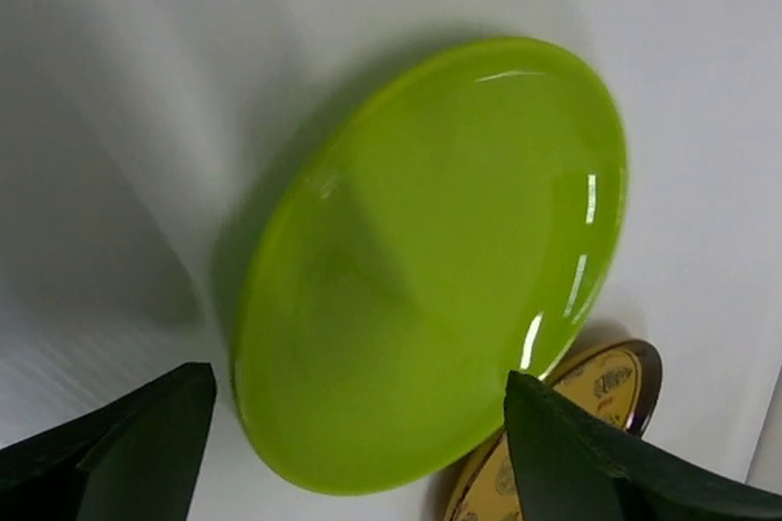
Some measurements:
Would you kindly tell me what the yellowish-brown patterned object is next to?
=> It is next to the green plate, partly behind a gripper finger.
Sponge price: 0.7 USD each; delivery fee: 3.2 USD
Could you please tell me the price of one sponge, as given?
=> 0.7 USD
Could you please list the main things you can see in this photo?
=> Green plate, patterned round object, gripper fingers, white surface
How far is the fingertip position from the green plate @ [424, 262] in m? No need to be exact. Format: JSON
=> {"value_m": 0.05}
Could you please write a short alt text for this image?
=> A shiny green plate lies on a white surface between two dark gripper fingers.
